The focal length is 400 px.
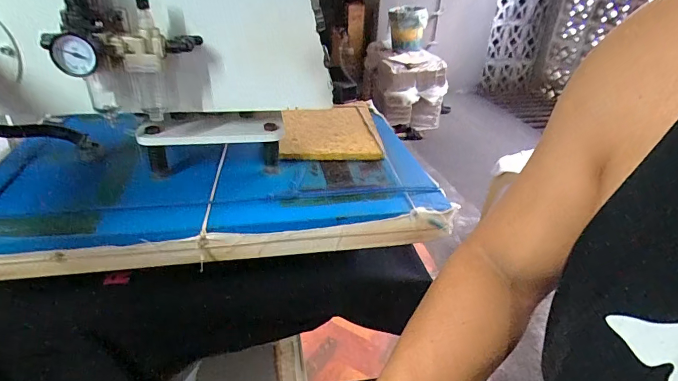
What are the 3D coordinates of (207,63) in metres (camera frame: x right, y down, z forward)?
(-0.155, -0.151, 0.471)

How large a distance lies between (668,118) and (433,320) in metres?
0.218

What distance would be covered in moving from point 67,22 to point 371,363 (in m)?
1.436

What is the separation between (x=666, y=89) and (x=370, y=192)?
365 mm

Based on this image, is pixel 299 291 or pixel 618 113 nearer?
pixel 618 113

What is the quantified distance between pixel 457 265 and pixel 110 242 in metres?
0.366

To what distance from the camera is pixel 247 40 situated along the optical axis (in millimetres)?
497

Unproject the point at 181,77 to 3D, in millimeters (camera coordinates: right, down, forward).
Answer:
(-183, -132, 460)

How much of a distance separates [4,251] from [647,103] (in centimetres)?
55.8

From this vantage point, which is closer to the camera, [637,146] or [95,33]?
[637,146]

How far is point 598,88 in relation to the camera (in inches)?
9.16

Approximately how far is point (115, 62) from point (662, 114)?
0.459 meters

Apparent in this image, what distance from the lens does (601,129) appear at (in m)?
0.229

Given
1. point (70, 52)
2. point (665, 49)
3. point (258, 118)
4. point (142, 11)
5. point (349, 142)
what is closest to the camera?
point (665, 49)

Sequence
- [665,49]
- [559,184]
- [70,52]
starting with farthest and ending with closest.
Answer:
[70,52]
[559,184]
[665,49]

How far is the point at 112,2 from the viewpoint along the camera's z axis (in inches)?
16.33

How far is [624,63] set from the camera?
21.6cm

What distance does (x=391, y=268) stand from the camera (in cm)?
57.8

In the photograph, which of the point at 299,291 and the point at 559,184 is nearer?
the point at 559,184

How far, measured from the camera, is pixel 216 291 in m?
0.546

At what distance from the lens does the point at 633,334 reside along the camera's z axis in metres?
0.191

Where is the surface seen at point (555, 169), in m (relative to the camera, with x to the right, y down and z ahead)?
(0.147, -0.014, 0.270)

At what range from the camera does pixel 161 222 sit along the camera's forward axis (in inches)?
17.91
